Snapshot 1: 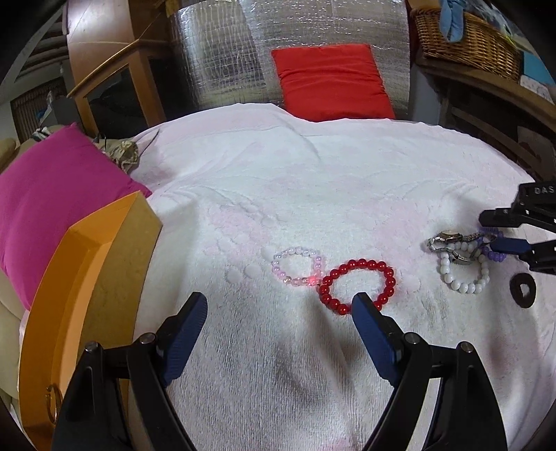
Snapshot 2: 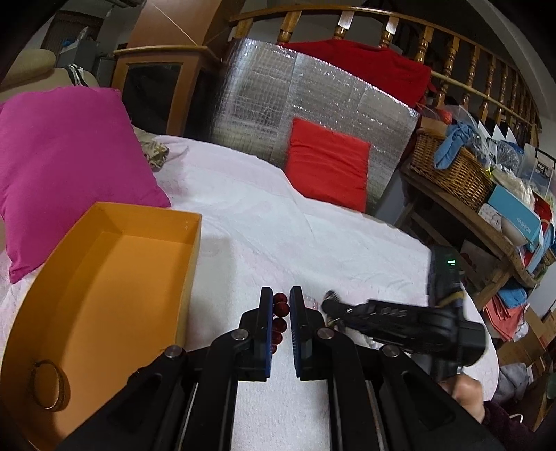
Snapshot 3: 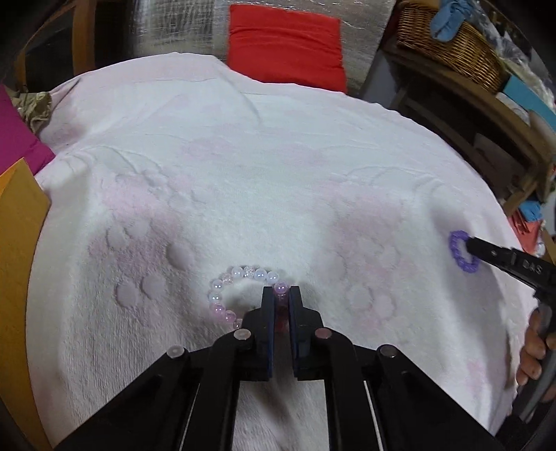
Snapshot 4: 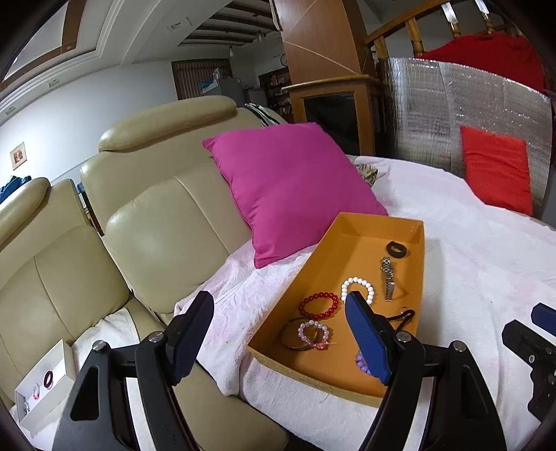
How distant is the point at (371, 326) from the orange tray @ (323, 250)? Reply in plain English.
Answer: distance from the orange tray @ (323, 250) to the point at (371, 326) is roughly 338mm
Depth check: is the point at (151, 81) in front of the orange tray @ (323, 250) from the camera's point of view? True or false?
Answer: false
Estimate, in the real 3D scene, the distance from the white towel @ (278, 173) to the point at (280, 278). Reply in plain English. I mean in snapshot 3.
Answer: Going straight from the white towel @ (278, 173) to the point at (280, 278) covers 92mm.
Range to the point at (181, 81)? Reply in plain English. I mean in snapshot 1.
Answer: From where the picture was taken, the point at (181, 81) is about 688mm away.
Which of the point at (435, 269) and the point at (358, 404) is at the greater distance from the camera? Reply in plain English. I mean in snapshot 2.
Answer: Between the point at (435, 269) and the point at (358, 404), the object deeper in the scene is the point at (435, 269).
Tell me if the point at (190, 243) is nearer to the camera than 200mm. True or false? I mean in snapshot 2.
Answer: false
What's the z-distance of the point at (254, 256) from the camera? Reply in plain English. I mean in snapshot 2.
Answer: Relative to the camera, the point at (254, 256) sits at a depth of 365mm.
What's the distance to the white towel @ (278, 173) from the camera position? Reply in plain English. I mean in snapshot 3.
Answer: The camera sees the white towel @ (278, 173) at a depth of 175mm.
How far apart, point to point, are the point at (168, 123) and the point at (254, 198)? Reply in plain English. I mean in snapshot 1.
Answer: The distance of the point at (168, 123) from the point at (254, 198) is about 461mm.
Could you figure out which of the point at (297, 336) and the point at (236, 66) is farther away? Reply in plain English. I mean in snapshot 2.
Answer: Of the point at (297, 336) and the point at (236, 66), the more remote from the camera is the point at (236, 66).
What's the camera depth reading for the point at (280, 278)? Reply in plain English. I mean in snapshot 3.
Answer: Measured from the camera, the point at (280, 278) is 127mm away.
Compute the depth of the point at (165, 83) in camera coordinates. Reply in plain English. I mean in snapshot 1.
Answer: From the lens, the point at (165, 83) is about 610mm away.
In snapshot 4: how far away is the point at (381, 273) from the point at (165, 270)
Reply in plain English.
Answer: The point at (381, 273) lies at a distance from the point at (165, 270) of about 449mm.
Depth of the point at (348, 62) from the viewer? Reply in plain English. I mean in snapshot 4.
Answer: The camera depth at the point at (348, 62) is 666mm.
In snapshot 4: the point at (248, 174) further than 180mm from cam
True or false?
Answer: true
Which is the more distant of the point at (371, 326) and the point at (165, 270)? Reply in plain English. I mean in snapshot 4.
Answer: Comparing the point at (165, 270) and the point at (371, 326), the more distant object is the point at (165, 270).
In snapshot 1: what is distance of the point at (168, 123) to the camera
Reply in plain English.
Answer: Looking through the camera, the point at (168, 123) is about 500mm away.
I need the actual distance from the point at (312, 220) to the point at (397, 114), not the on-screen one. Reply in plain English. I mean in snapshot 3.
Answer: The 3D distance between the point at (312, 220) and the point at (397, 114) comes to 560mm.
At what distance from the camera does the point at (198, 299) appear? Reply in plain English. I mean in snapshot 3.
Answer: By my estimate, the point at (198, 299) is 110mm from the camera.
